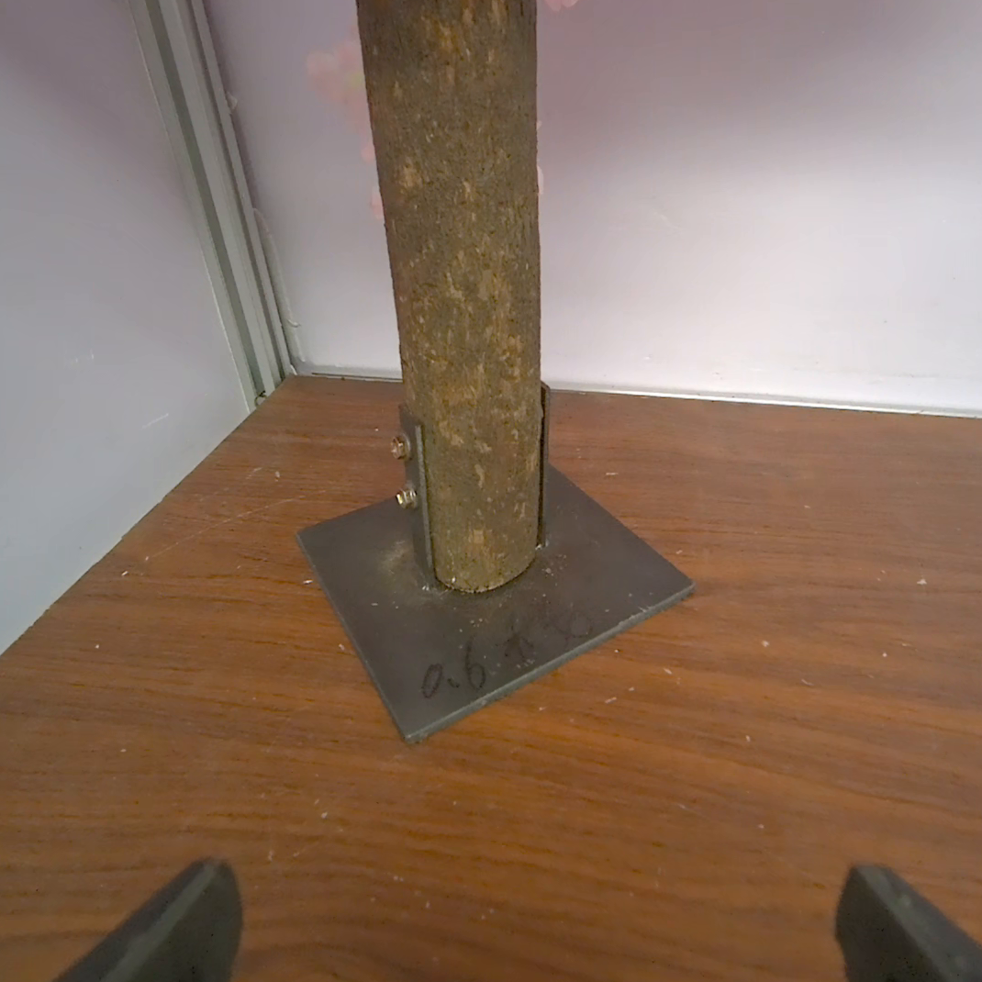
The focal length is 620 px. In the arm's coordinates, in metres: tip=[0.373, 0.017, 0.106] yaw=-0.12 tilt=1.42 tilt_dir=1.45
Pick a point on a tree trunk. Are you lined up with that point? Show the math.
Tree trunk: at (454, 262)
Going straight down, the gripper lands: below the image
Error right in the image: about -0.024 m
Error up in the image: about 0.149 m
Image right, in the arm's axes = (cos(yaw), sin(yaw)) = (cos(-0.12), sin(-0.12)) = (0.993, -0.120)
Image up, in the arm's axes = (-sin(yaw), cos(yaw)) = (0.120, 0.993)
Move = error right * image right + error up * image up = -0.024 * (0.993, -0.120) + 0.149 * (0.120, 0.993) = (-0.006, 0.151) m
Goal = tip + move = (0.373, 0.017) + (-0.006, 0.151) = (0.367, 0.168) m
Distance to move = sqrt((-0.006)^2 + 0.151^2) = 0.151 m
Lined up (within 0.02 m)? 0.151 >= 0.02, so no
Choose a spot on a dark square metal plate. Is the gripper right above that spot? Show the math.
Dark square metal plate: at (495, 633)
Going straight down, the gripper lands: below the image
Error right in the image: about -0.018 m
Error up in the image: about 0.129 m
Image right, in the arm's axes = (cos(yaw), sin(yaw)) = (cos(-0.12), sin(-0.12)) = (0.993, -0.120)
Image up, in the arm's axes = (-sin(yaw), cos(yaw)) = (0.120, 0.993)
Move = error right * image right + error up * image up = -0.018 * (0.993, -0.120) + 0.129 * (0.120, 0.993) = (-0.002, 0.130) m
Goal = tip + move = (0.373, 0.017) + (-0.002, 0.130) = (0.371, 0.147) m
Distance to move = sqrt((-0.002)^2 + 0.130^2) = 0.130 m
Lined up (within 0.02 m)? 0.130 >= 0.02, so no
